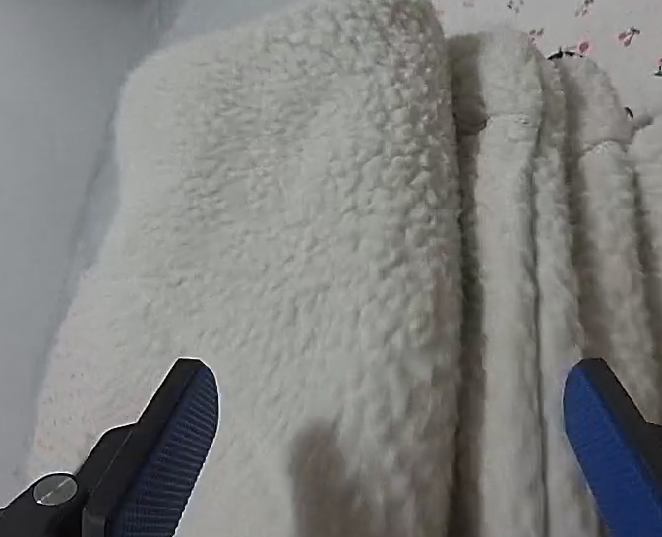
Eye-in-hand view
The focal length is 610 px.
Q1. Work out how far pixel <77, 60> is from the camera's viewpoint. I need it in millimeters.
A1. 1981 millimetres

Q2. What's the depth to pixel <47, 40> in millimeters?
A2. 1913 millimetres

Q3. Depth check: is pixel <462, 317> in front of pixel <640, 495> from the camera's point of view? (yes/no)
A3. no

Q4. Say which is nearer to the lens: pixel <464, 410> or pixel <23, 394>.
A4. pixel <464, 410>

